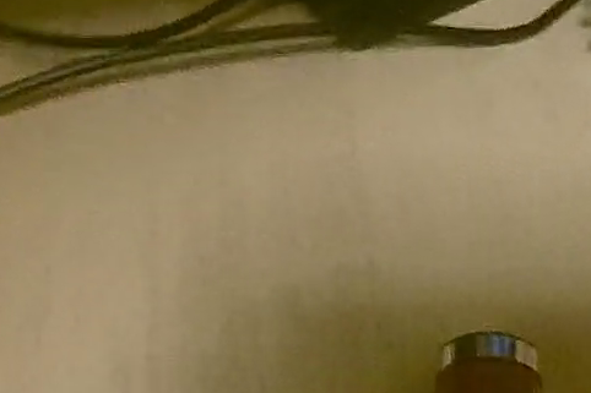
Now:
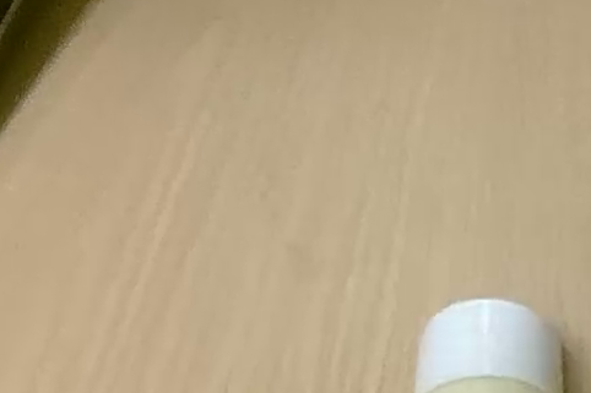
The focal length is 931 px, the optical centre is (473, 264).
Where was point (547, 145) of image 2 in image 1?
out of view
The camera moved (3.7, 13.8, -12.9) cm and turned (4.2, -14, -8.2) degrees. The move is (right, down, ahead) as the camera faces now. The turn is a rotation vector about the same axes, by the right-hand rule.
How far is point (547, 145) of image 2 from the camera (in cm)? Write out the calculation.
Same point in image 1: out of view, so can't triangulate
Estimated depth ≈ 24.6 cm
